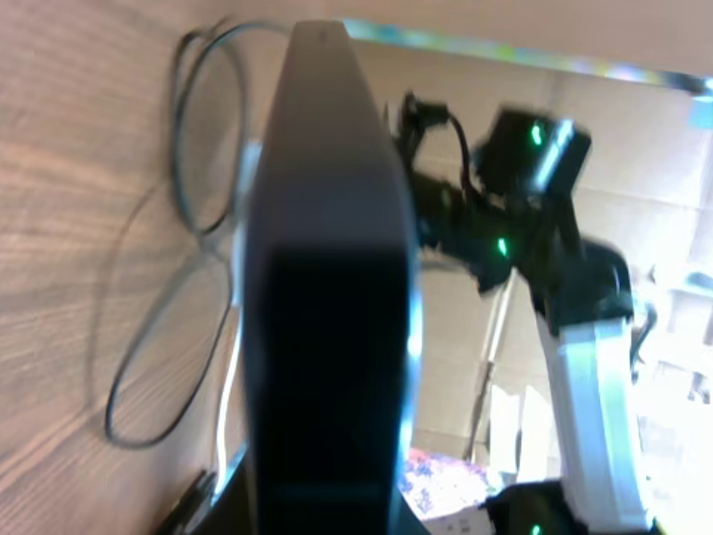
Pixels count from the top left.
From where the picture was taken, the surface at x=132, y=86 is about 0.305 metres away.
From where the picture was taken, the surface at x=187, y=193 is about 0.419 metres away.
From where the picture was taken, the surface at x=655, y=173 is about 0.980 metres away.
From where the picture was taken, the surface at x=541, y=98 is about 0.975 metres away.
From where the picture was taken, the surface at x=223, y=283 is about 0.566 metres away.
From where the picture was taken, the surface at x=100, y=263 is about 0.307 metres away.
